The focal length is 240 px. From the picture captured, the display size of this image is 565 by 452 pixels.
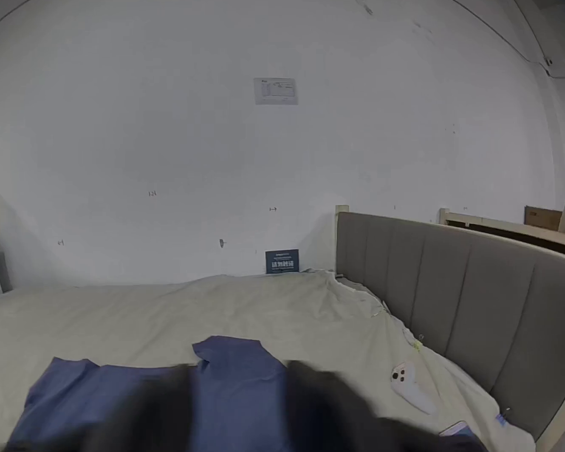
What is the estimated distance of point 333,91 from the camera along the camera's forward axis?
4.063 feet

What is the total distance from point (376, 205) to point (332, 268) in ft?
1.45

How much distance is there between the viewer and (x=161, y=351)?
20.27 inches

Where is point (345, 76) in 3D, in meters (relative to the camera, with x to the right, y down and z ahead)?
(0.393, -0.876, 1.243)

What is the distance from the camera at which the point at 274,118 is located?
46.93 inches

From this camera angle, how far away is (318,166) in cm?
125.8

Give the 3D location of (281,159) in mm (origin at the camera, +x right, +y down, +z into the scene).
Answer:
(-1, -343, 1218)

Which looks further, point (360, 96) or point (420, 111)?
point (420, 111)

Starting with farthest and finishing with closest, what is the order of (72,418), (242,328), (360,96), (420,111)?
1. (420,111)
2. (360,96)
3. (242,328)
4. (72,418)

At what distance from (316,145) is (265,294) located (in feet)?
2.65

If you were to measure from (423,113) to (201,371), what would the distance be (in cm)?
182.6

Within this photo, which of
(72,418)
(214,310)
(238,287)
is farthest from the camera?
(238,287)

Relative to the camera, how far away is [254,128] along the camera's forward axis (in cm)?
117.7

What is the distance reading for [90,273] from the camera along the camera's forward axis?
104.7 cm

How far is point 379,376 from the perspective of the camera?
0.43 metres

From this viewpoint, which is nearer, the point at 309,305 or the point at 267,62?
the point at 309,305

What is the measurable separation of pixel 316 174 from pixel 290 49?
0.75 metres

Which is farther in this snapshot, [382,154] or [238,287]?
[382,154]

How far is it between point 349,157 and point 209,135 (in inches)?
29.25

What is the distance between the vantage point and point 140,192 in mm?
1084

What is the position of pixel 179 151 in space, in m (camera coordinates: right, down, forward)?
(-0.500, -0.391, 1.109)

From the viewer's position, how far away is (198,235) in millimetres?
1166

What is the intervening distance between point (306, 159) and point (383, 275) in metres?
0.72
